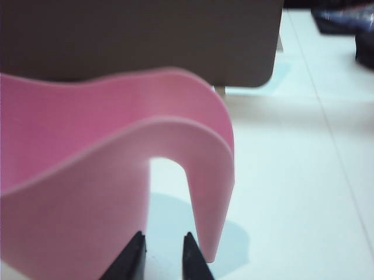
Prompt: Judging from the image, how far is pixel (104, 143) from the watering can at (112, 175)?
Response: about 2.2 cm

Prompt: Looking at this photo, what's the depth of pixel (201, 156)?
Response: about 14.6 cm

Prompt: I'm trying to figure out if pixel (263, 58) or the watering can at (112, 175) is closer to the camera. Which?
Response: the watering can at (112, 175)

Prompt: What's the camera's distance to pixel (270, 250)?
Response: about 29.9 cm

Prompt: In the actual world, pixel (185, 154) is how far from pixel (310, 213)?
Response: about 25.5 cm

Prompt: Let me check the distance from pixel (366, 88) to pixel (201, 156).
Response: about 57.8 cm

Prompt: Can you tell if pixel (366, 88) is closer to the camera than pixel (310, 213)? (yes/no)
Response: no

